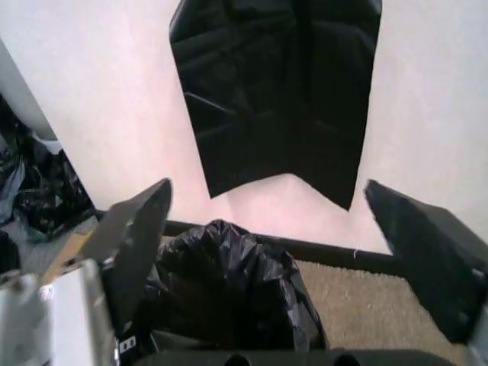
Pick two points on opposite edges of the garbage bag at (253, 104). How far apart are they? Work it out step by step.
True span ≈ 27.6 cm
Edges: (186, 104), (367, 104)
Apparent span = 367 − 186 = 181 px
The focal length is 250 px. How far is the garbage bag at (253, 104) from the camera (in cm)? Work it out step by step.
Depth = focal length × true span ÷ apparent span = 250 × 27.6 ÷ 181 = 38.1 cm
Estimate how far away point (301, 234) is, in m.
0.600
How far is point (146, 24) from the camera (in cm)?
43.3
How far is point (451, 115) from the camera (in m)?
0.370
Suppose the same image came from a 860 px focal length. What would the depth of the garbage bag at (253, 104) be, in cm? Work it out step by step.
Depth = focal length × true span ÷ apparent span = 860 × 27.6 ÷ 181 = 131.1 cm
